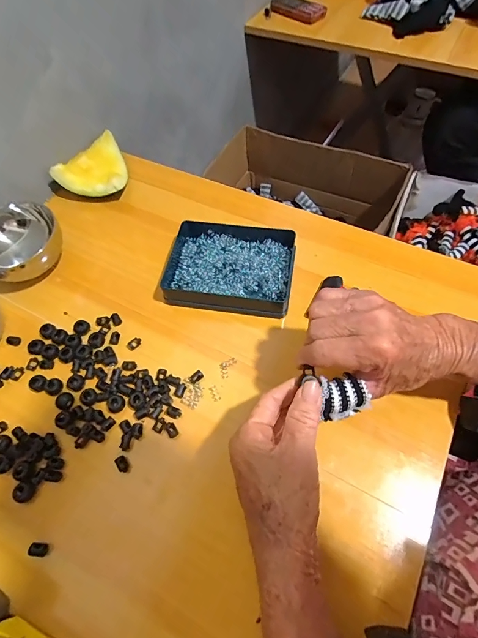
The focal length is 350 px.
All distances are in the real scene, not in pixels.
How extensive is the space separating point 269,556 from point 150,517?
138 mm

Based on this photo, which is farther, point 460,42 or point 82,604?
point 460,42

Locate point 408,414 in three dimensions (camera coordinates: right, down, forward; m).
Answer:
(0.163, 0.092, 0.333)

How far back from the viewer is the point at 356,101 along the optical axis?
1292 millimetres

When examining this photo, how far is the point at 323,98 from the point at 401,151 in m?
0.368

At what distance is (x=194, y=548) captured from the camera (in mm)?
292

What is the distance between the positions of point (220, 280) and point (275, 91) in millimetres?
1193

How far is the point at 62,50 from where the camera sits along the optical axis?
46.6 cm

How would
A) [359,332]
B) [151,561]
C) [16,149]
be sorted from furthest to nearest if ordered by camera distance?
1. [16,149]
2. [151,561]
3. [359,332]

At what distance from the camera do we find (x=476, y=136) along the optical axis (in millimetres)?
735

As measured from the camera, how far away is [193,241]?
0.447 meters

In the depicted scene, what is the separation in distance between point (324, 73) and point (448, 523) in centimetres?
136.9

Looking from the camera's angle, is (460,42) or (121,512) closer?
(121,512)

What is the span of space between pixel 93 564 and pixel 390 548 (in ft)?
0.814

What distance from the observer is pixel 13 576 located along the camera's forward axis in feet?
0.946

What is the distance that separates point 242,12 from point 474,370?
89.1cm

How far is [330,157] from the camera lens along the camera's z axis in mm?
918

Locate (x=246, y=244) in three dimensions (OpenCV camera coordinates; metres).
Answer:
(0.009, -0.094, 0.439)

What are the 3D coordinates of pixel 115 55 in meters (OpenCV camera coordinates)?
(-0.195, -0.417, 0.547)

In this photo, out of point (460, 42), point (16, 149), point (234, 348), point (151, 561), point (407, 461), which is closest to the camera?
point (151, 561)

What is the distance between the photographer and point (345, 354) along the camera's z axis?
255 millimetres

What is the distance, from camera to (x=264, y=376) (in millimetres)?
365

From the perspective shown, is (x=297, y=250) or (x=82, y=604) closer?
(x=82, y=604)
